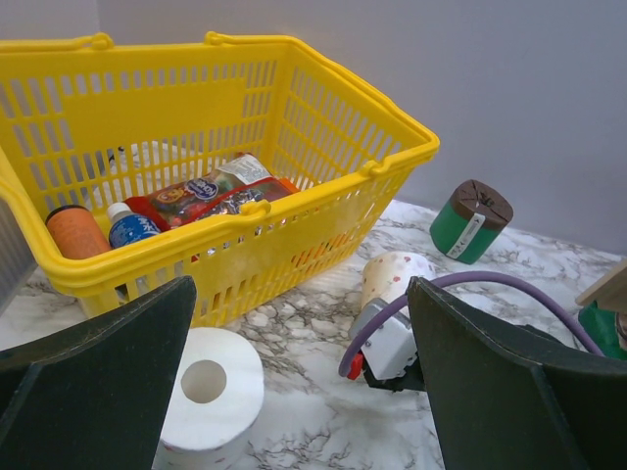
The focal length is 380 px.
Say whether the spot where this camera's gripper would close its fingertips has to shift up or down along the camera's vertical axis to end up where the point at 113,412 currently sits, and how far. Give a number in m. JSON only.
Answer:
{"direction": "down", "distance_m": 0.023}

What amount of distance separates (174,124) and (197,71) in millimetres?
81

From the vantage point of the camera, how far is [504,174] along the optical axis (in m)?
0.758

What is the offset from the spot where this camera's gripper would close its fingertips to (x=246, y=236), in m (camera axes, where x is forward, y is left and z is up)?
(0.198, 0.057, 0.022)

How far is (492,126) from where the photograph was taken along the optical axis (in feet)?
2.270

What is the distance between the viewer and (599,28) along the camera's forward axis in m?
0.575

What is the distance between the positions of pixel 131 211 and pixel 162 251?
30.4 cm

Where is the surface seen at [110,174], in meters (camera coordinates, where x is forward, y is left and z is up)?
(0.534, 0.289, 0.091)

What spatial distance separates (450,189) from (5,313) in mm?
751

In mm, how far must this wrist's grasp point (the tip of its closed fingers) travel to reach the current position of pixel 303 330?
391

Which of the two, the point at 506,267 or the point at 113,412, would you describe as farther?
the point at 506,267

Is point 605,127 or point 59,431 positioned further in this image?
point 605,127

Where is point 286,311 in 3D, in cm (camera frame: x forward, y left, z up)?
(53.9, 4.1, -10.1)

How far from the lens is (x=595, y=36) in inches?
22.91

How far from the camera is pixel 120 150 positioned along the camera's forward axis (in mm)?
529

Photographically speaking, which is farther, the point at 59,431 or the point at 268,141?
the point at 268,141

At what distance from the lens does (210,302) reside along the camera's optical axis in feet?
1.327

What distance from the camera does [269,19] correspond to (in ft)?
1.948

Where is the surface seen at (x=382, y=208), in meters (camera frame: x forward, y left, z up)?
(0.550, -0.095, 0.045)

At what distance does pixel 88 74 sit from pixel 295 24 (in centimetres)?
31.7

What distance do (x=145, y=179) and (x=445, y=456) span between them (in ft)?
1.875

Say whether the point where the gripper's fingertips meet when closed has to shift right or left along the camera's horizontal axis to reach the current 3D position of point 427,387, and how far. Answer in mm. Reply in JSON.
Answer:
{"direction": "right", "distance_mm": 44}

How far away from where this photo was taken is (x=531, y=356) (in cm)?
7.4

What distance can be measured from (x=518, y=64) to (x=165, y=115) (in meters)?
0.558

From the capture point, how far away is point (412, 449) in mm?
451

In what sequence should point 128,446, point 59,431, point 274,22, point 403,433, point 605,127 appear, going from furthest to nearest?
1. point 605,127
2. point 274,22
3. point 403,433
4. point 128,446
5. point 59,431

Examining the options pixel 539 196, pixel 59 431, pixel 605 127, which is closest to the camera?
pixel 59 431
